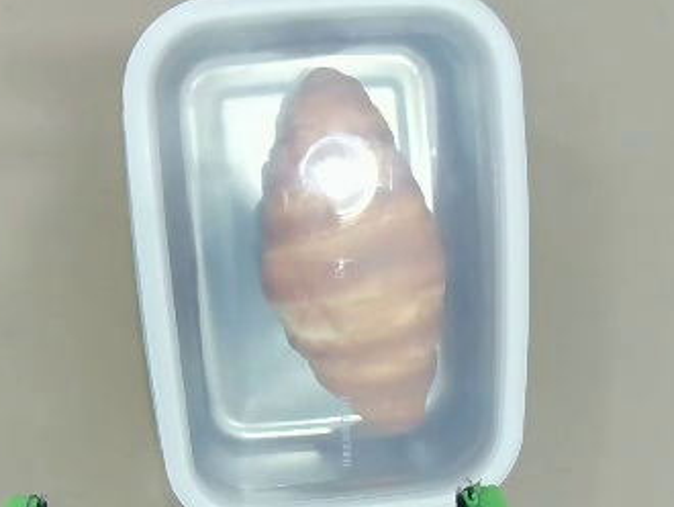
Between the spot at column 309, row 25 and the spot at column 33, row 342, the one that comes first in depth is the spot at column 309, row 25.
Between the spot at column 603, row 371 and the spot at column 434, row 74, the one that comes first in depth is the spot at column 434, row 74.
Measured from the camera, the spot at column 15, row 407 is 301 millimetres away.
The camera is separated from the spot at column 19, row 201 by 286 millimetres.
Measured from the camera, the spot at column 470, row 420 is 302 millimetres away.
Measured point to point, the spot at column 434, row 74 and the spot at column 603, row 371 are 160 millimetres apart.
